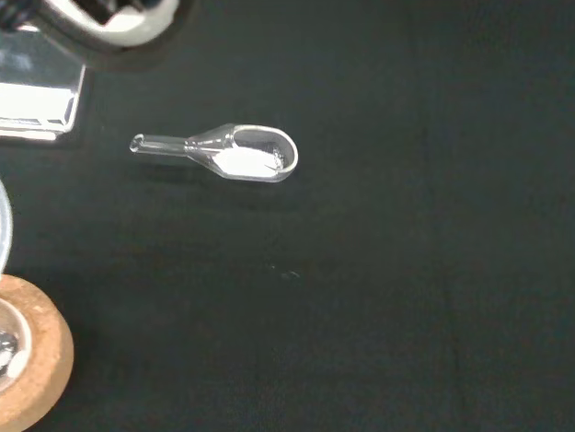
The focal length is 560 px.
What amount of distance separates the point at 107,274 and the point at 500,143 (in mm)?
291

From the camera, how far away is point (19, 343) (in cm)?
27.7

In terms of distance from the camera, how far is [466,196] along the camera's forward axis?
1.287 feet

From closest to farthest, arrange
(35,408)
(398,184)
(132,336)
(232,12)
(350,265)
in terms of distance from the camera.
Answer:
(35,408)
(132,336)
(350,265)
(398,184)
(232,12)

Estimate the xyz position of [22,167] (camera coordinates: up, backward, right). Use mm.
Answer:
(30, -353, -165)

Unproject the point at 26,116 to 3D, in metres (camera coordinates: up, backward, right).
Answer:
(0.065, -0.369, -0.169)

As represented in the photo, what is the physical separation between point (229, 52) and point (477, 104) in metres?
0.19

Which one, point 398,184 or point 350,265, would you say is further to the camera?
point 398,184

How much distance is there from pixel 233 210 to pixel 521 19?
0.31 m

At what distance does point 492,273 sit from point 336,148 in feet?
0.44

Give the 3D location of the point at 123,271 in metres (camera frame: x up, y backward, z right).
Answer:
(-0.033, -0.332, -0.096)

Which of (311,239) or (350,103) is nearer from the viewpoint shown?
(311,239)

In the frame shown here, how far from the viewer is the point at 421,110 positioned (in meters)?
0.42

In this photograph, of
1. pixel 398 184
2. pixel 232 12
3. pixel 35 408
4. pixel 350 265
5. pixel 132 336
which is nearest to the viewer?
pixel 35 408

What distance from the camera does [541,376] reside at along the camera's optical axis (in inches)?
13.44

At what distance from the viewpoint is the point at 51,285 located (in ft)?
1.06

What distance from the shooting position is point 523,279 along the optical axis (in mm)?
369

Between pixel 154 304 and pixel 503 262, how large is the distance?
0.740 feet

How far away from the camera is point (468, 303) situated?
0.36 meters

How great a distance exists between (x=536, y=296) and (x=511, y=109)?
0.15 metres

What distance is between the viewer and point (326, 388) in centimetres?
31.9

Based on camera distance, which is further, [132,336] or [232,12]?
[232,12]

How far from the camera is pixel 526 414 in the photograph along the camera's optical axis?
329mm
